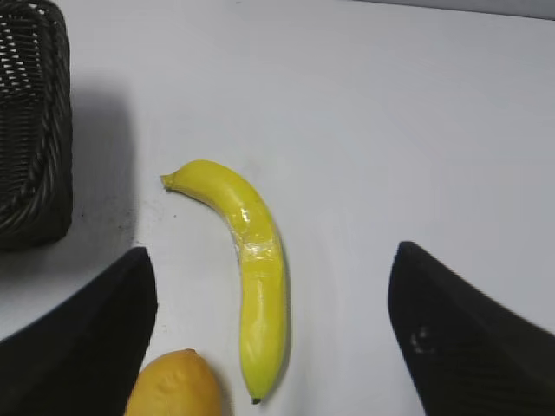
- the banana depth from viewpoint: 30 cm.
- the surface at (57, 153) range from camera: 26 cm.
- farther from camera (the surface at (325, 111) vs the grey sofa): Not in this picture.
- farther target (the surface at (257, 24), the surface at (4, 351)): The surface at (257, 24).
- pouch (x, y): Not in frame.
